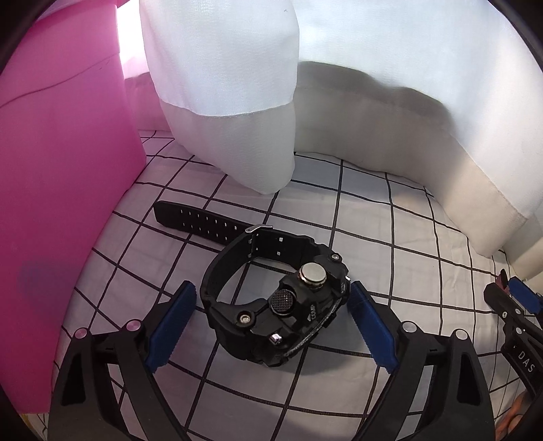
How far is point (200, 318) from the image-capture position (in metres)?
0.108

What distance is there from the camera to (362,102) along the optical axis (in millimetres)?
137

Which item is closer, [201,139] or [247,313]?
[247,313]

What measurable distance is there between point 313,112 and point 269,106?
0.221 feet

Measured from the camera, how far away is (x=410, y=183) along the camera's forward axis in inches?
6.75

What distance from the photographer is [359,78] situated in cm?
12.3

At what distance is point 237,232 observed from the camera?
0.125 metres

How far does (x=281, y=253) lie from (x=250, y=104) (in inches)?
3.53

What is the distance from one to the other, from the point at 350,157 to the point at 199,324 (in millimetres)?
186

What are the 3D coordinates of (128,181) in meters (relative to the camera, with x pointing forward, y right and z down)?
(0.159, -0.135, -0.042)

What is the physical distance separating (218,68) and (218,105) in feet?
0.077

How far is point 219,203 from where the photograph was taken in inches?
6.08

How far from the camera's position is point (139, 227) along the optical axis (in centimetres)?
14.2

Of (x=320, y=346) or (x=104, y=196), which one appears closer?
(x=320, y=346)

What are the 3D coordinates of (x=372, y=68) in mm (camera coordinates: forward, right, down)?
(112, 78, -123)

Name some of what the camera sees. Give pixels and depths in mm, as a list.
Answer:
- watch (275, 299): 67 mm

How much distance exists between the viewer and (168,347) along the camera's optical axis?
0.231 ft

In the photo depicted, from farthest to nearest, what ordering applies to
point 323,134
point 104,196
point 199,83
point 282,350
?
point 323,134 > point 104,196 > point 199,83 > point 282,350
